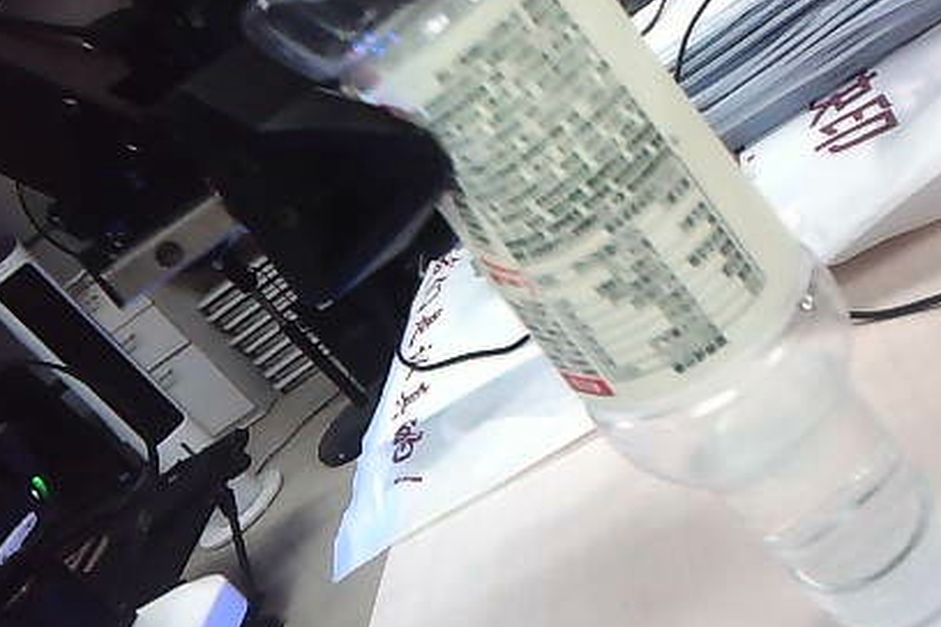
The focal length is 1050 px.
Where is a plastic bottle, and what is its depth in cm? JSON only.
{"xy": [457, 14], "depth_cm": 17.5}
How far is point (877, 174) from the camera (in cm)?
39.5
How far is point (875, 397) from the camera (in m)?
0.337
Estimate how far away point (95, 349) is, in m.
2.916
